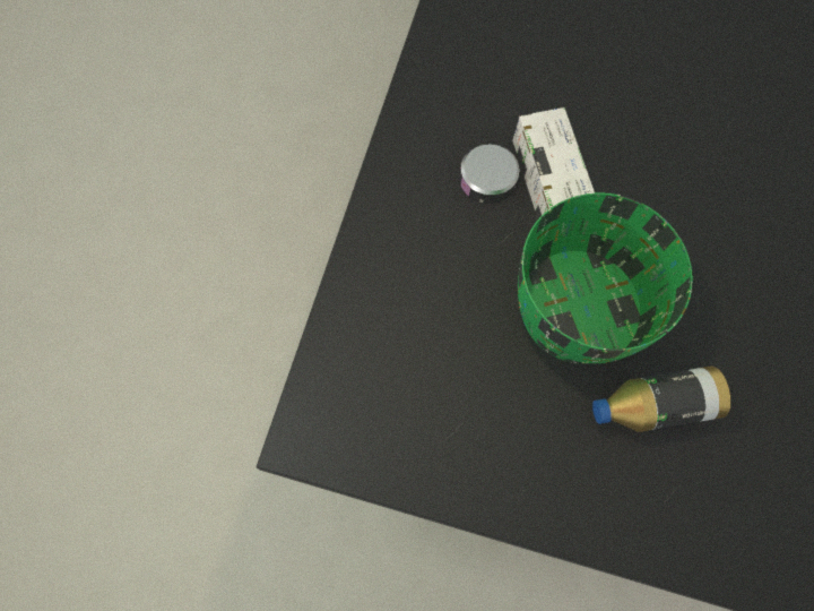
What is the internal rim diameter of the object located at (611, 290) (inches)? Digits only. 8.1
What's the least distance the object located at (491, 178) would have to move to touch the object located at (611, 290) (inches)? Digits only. 3.9
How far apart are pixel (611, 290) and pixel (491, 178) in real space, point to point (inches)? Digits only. 9.2
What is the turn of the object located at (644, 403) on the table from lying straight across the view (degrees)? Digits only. 10
